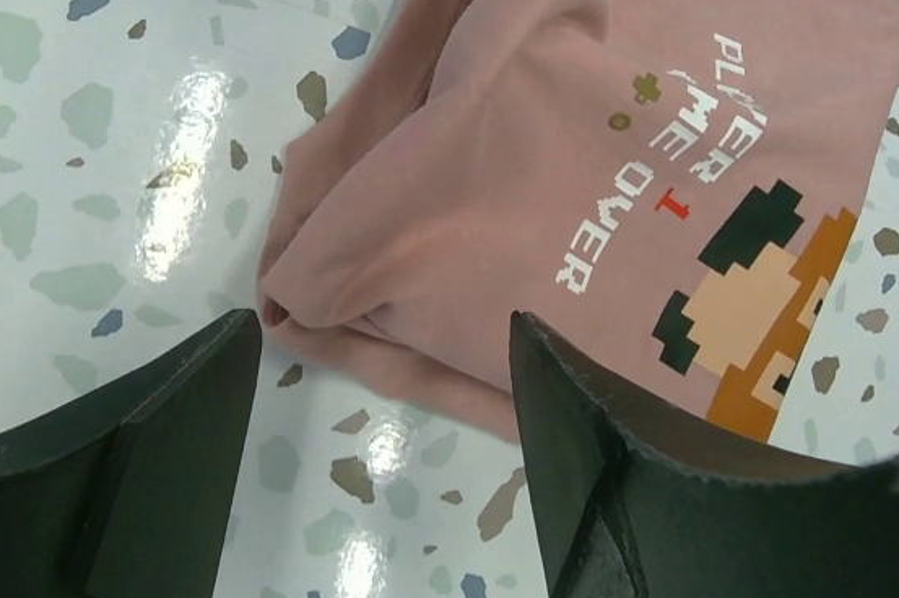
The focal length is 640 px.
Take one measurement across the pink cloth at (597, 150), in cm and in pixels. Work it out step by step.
Physical span ≈ 19.8 cm
Edges: (375, 58), (842, 251)
Span in the image = √((842 − 375)² + (251 − 58)²) = 505 px
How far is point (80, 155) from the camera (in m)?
0.21
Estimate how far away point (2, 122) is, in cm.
20.2
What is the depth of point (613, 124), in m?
0.22
